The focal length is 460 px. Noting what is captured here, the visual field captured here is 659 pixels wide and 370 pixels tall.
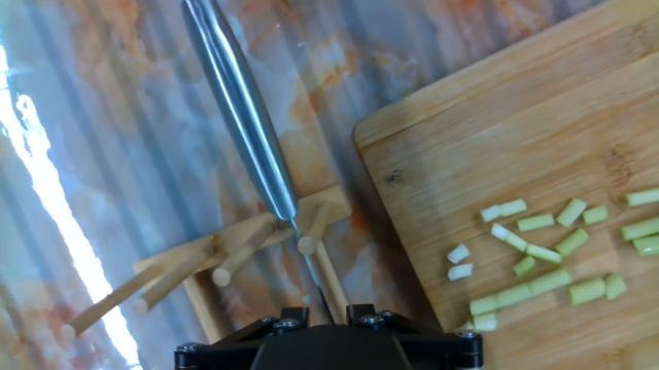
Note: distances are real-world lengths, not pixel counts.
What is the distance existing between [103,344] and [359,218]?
0.726ft

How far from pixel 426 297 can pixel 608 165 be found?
0.137 metres

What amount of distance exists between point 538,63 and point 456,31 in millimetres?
54

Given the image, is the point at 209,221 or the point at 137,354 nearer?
the point at 209,221

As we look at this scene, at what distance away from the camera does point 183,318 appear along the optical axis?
0.347m

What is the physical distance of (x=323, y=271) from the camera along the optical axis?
326 mm

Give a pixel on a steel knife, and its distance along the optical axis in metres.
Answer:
(242, 113), 0.224 metres

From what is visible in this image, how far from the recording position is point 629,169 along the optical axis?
27.9cm

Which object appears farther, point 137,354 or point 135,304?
point 137,354

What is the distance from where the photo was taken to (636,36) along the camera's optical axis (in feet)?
0.885

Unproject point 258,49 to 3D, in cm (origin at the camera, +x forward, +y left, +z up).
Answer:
(31.2, 5.0, 9.5)

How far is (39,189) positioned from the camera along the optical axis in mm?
345

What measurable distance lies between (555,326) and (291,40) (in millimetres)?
251

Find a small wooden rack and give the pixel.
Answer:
(196, 272)

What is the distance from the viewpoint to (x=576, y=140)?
0.281 metres

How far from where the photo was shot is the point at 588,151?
0.281 meters

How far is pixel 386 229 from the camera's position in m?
0.319

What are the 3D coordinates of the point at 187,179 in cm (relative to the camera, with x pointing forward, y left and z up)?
(33.1, 10.4, 0.9)

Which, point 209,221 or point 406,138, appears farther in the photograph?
point 209,221
